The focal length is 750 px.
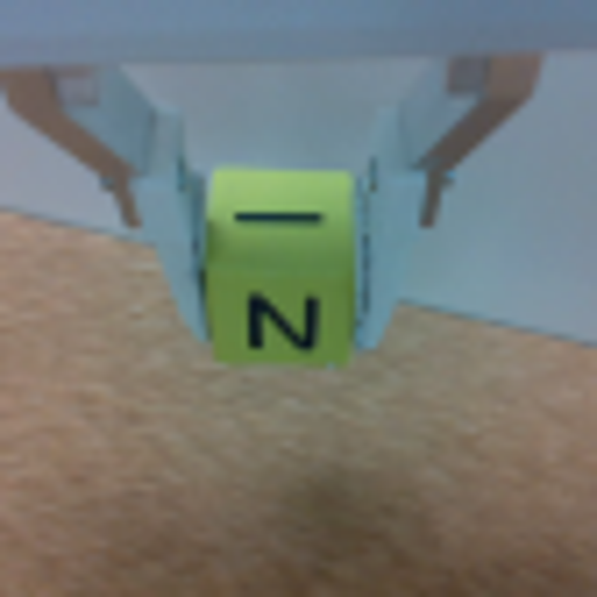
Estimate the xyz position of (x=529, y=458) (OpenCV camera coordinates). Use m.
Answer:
(0.089, 0.063, 0.299)

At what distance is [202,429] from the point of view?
0.927 feet

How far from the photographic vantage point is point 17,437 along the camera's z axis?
0.885 feet

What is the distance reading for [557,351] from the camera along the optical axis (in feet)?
1.124

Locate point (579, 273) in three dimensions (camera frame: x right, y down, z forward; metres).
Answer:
(0.126, -0.012, 0.348)

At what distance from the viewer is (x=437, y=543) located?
0.267 meters

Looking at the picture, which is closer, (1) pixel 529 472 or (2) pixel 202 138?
(1) pixel 529 472

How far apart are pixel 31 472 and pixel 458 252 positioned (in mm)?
201

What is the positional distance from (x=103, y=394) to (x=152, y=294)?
55 millimetres

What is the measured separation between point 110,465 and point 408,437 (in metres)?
0.114

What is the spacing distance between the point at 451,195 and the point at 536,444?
113 mm

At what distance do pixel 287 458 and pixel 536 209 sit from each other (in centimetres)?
16.0

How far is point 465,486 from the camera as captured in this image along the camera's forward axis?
28.5 centimetres

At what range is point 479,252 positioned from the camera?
34.3cm

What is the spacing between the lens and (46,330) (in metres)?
0.303

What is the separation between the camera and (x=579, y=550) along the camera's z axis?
274 millimetres

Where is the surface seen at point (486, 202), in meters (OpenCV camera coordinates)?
(0.081, -0.044, 0.336)

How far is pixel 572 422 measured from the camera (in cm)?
31.5

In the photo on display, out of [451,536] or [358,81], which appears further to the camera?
[358,81]

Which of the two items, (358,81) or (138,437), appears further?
(358,81)

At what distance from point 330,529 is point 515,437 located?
0.295 feet
